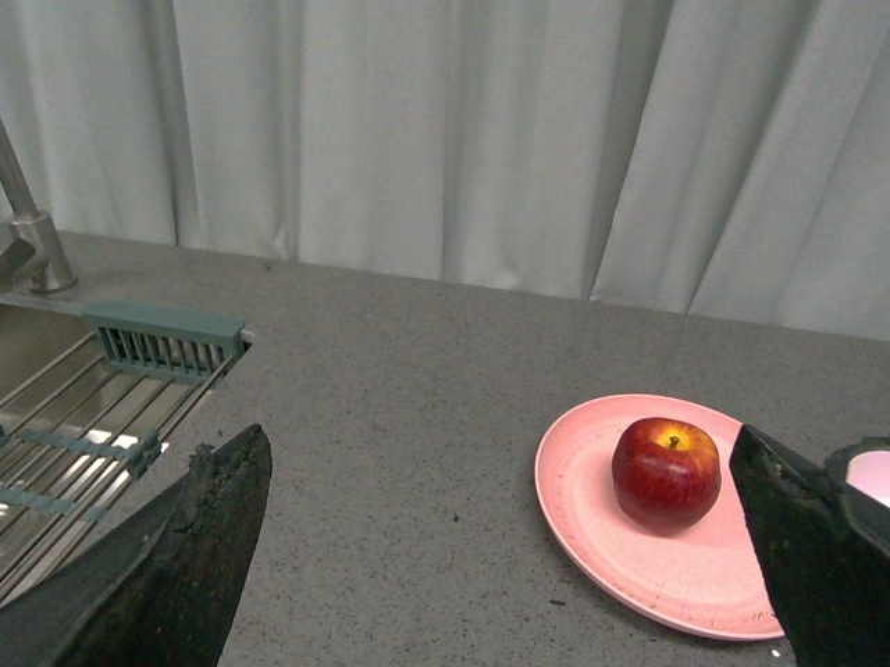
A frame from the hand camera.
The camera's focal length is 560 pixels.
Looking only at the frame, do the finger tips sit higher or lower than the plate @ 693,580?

The finger tips are higher in the frame.

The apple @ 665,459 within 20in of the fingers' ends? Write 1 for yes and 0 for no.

1

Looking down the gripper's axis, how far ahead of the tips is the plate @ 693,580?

Still 176mm.

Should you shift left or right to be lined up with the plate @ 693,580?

Easy: right.

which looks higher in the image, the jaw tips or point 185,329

Point 185,329 is higher in the image.

